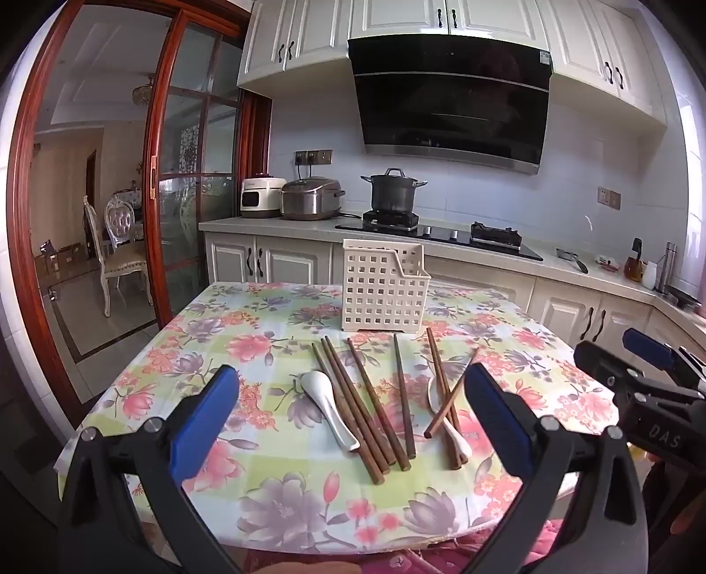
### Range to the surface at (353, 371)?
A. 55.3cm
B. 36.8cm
B

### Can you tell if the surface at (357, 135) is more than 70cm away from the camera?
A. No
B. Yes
B

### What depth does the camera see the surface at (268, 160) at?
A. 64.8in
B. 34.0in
A

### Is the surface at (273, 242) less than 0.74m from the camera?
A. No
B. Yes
A

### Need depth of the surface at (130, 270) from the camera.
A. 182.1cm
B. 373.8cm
A

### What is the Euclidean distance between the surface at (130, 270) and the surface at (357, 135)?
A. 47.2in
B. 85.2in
B

